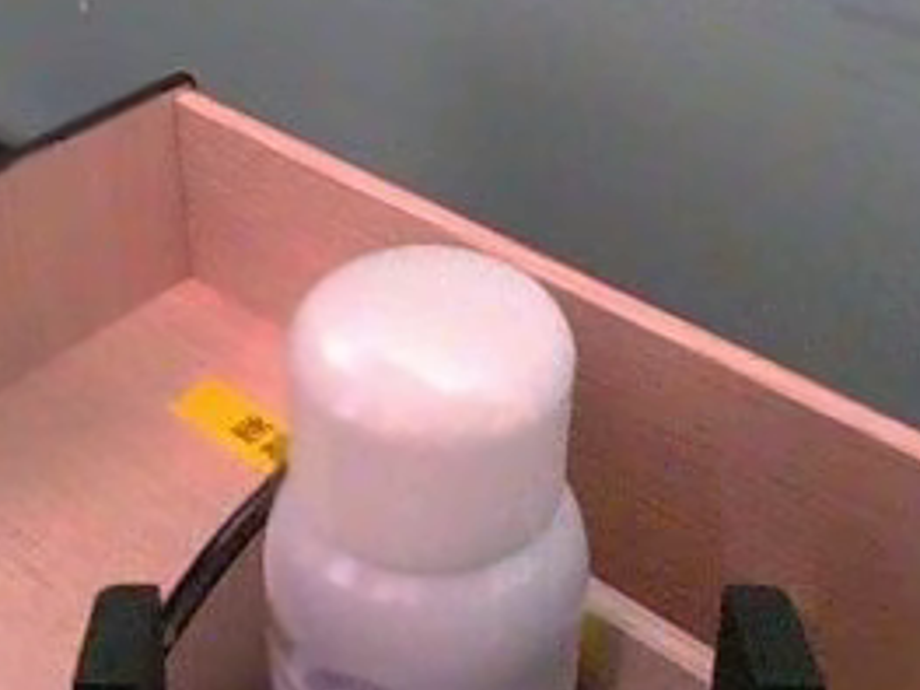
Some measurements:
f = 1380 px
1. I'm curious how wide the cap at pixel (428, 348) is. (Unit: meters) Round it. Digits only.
0.03
